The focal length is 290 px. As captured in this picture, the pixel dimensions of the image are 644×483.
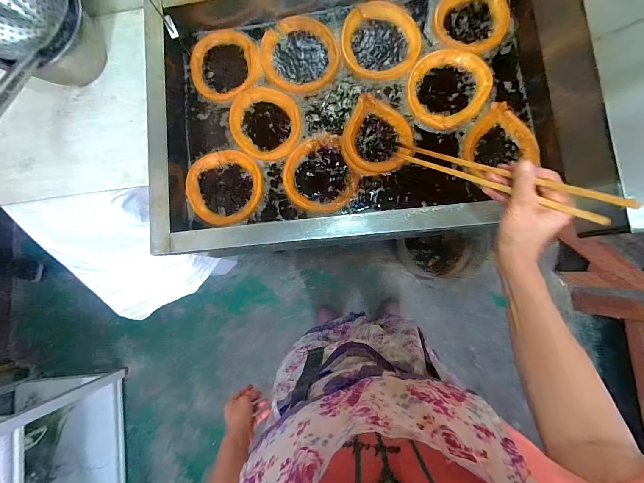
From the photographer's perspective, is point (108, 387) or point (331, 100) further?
point (108, 387)

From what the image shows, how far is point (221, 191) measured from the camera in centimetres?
65.7

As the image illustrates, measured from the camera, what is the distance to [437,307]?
1.318 m

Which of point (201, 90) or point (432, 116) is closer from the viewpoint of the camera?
point (432, 116)

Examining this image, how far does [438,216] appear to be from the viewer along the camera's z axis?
0.527 m

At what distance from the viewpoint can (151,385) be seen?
1.477 metres

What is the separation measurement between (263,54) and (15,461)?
4.913ft

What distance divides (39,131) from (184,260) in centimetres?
46.7

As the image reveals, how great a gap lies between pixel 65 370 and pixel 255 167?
1.708 meters

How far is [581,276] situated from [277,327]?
127.8cm

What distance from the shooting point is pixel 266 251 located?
141.9 cm

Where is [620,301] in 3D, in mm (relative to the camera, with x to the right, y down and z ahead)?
(1033, 207, 1013)

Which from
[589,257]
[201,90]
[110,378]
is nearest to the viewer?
[201,90]

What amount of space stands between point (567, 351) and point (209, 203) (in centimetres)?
65.8

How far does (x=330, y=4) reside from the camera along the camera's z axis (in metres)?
0.708

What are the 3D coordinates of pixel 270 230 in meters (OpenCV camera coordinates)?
(-0.105, -0.022, 0.601)

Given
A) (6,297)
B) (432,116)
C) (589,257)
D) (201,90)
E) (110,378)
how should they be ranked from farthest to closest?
(6,297) → (110,378) → (589,257) → (201,90) → (432,116)

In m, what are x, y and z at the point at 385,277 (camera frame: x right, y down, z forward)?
(0.299, 0.171, 1.383)

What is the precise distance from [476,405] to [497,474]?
6.6 cm

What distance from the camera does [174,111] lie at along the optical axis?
0.647 meters

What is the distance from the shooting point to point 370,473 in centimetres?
20.9

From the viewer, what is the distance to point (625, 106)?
3.287ft

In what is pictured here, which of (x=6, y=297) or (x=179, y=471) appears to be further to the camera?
(x=6, y=297)
